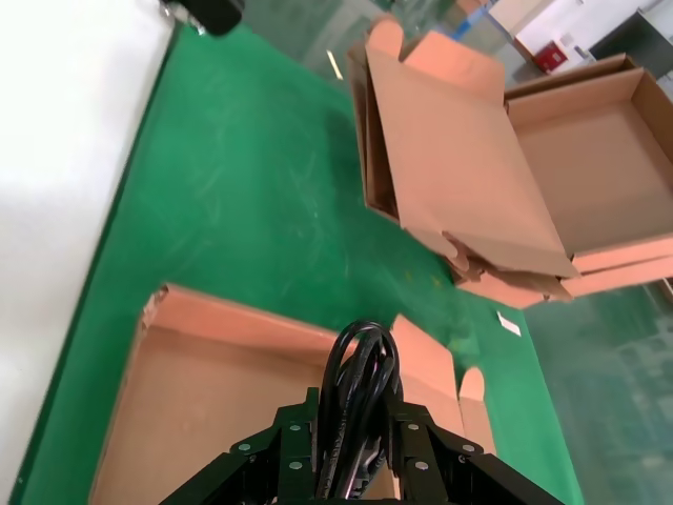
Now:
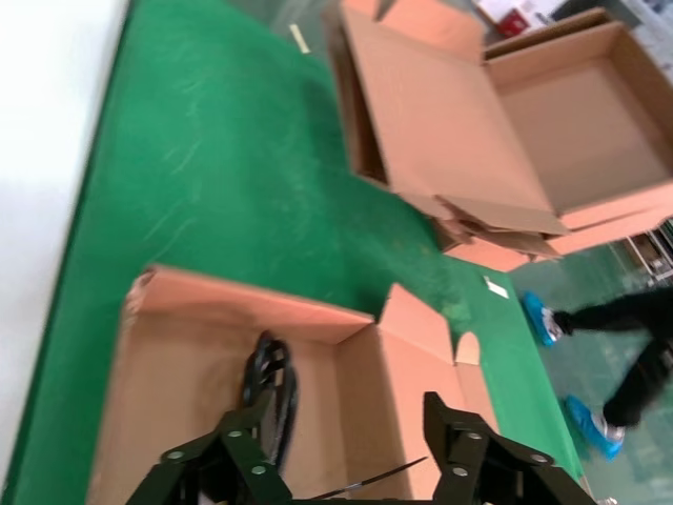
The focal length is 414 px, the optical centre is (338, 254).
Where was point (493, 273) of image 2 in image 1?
[507, 309]
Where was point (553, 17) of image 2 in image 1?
[591, 52]
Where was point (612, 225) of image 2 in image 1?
[626, 270]
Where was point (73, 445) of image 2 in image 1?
[80, 446]
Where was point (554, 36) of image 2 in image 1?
[576, 80]
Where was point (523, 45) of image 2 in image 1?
[544, 88]
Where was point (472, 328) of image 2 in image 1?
[479, 364]
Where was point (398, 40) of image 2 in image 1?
[419, 80]
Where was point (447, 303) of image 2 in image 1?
[455, 337]
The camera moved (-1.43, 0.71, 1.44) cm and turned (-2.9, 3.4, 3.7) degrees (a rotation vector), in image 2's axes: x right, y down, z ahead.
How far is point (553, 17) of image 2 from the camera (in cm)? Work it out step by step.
In image 1: (591, 52)
Lens distortion: small
Corrected for the turn = (591, 52) rotated by (2.9, -3.4, -3.7) degrees = (551, 17)
Disparity in x = 551 - 553 = -2 px, too small to triangulate
Depth ≈ 597.2 cm
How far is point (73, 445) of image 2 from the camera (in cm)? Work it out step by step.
In image 1: (80, 446)
Lens distortion: small
Corrected for the turn = (80, 446) rotated by (2.9, -3.4, -3.7) degrees = (64, 445)
Disparity in x = 64 - 73 = -9 px, too small to triangulate
Depth ≈ 21.3 cm
